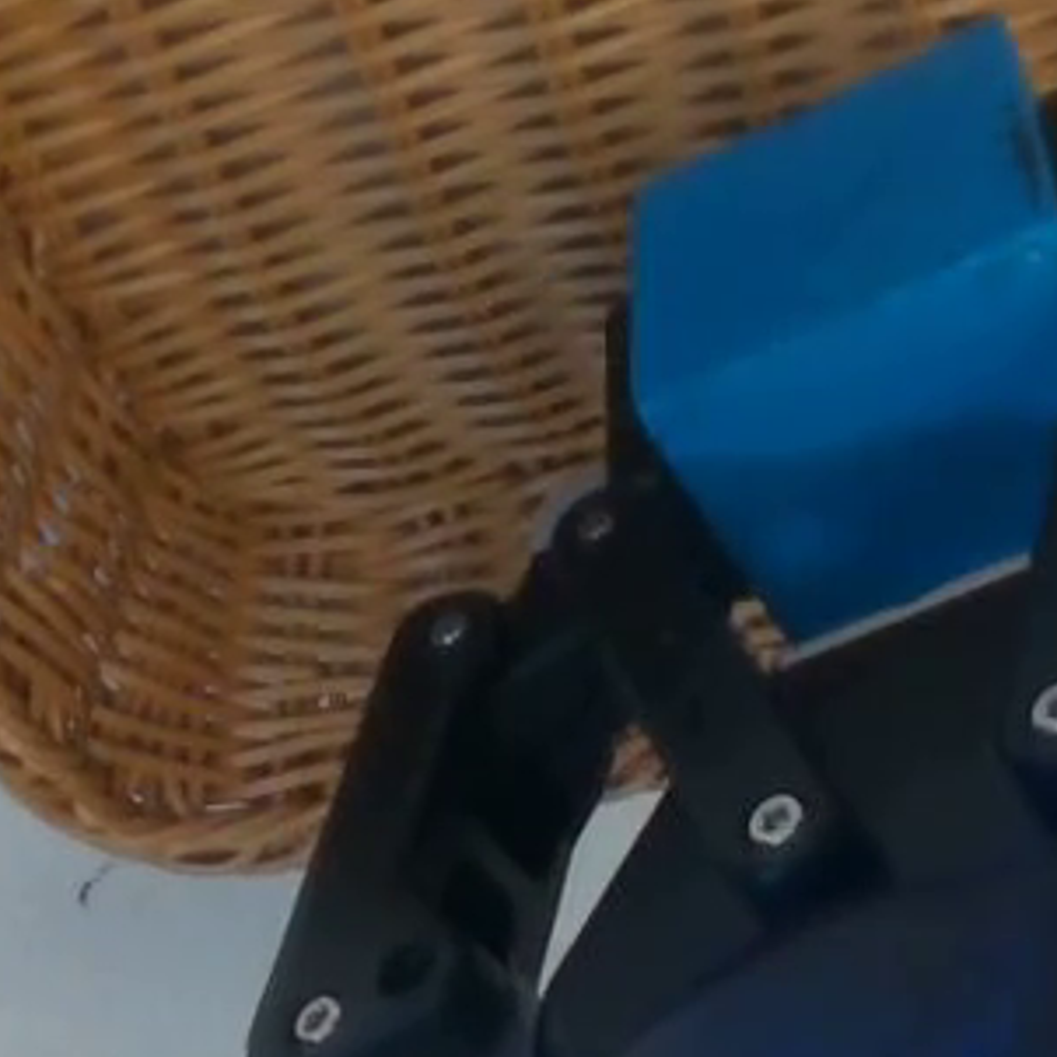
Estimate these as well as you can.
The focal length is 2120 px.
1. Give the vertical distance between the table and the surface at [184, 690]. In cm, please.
It's 4 cm up.
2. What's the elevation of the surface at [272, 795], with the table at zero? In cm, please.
It's 5 cm up.
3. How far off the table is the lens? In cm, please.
It's 28 cm up.
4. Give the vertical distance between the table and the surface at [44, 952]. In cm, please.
Its height is 0 cm.
